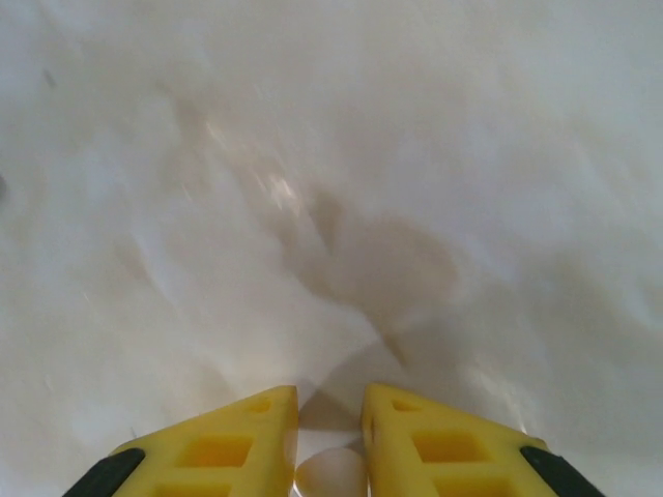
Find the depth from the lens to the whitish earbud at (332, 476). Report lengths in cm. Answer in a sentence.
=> From where the picture was taken, the whitish earbud at (332, 476) is about 9.3 centimetres away.
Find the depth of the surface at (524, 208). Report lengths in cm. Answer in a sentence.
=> From where the picture was taken, the surface at (524, 208) is about 8.9 centimetres away.
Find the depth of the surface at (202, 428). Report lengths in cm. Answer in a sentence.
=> From where the picture was taken, the surface at (202, 428) is about 7.1 centimetres away.
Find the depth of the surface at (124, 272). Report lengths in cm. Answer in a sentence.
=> From where the picture was taken, the surface at (124, 272) is about 9.7 centimetres away.
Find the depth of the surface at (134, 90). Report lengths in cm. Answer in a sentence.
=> From where the picture was taken, the surface at (134, 90) is about 9.5 centimetres away.
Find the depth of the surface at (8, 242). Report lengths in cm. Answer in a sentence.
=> From where the picture was taken, the surface at (8, 242) is about 9.9 centimetres away.
